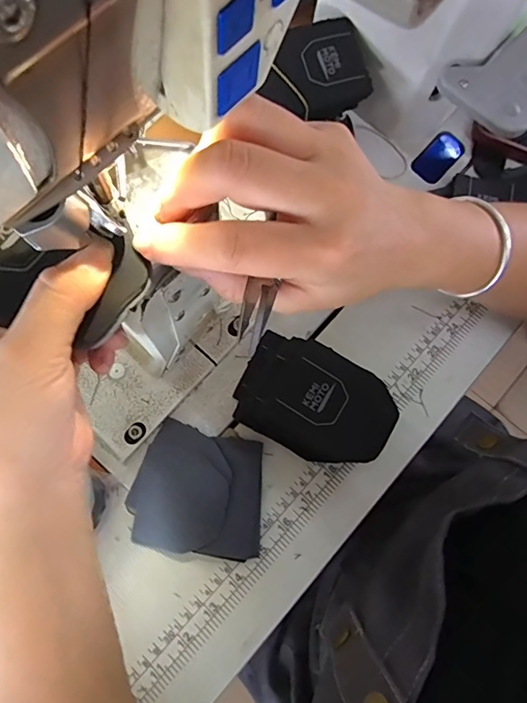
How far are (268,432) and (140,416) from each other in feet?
0.315

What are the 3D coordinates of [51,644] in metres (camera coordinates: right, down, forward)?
(-0.093, 0.129, 0.202)

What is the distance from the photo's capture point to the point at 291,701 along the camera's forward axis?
43.1cm

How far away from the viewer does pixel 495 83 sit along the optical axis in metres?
0.318

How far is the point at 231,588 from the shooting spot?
32.3cm

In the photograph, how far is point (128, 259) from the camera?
0.616 feet

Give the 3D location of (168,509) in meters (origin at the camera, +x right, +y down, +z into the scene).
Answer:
(-0.069, 0.114, 0.331)

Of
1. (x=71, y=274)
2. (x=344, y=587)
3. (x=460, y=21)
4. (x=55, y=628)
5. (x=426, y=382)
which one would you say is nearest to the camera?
(x=71, y=274)

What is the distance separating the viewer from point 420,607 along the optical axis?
26.3 centimetres

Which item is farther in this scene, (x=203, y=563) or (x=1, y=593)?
(x=203, y=563)

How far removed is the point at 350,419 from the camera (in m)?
0.312

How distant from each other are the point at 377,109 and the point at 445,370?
0.229 metres

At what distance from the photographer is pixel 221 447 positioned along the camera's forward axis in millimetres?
339

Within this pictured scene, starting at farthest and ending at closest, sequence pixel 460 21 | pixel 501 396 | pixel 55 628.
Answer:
pixel 501 396 → pixel 460 21 → pixel 55 628

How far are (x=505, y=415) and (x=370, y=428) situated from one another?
2.989ft

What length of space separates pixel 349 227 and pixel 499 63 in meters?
0.250

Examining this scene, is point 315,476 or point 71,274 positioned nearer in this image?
point 71,274

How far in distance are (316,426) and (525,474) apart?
5.40 inches

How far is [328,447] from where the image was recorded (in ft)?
1.016

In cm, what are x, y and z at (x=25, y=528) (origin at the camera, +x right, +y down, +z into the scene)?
(-9.3, 6.9, 17.8)

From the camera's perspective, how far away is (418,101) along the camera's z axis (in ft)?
1.173

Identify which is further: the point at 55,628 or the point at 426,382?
the point at 426,382

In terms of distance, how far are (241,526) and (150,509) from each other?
6.8 centimetres
